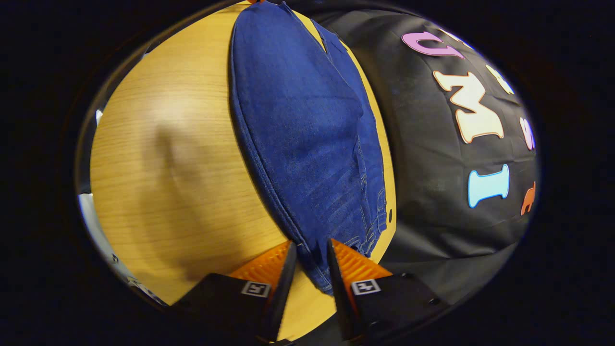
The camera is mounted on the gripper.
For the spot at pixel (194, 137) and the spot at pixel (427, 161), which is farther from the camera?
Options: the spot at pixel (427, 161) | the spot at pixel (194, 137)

the spot at pixel (427, 161)

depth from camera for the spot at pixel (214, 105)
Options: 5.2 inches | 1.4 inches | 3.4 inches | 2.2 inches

3.4 inches

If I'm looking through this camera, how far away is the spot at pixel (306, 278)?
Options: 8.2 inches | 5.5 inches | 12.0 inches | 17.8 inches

5.5 inches

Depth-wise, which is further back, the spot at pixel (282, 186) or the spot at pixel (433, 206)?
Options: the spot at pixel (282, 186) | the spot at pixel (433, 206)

the spot at pixel (433, 206)

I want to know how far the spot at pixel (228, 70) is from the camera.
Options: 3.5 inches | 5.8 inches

3.5 inches

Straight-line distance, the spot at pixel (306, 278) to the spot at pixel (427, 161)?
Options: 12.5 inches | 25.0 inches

25.0 inches

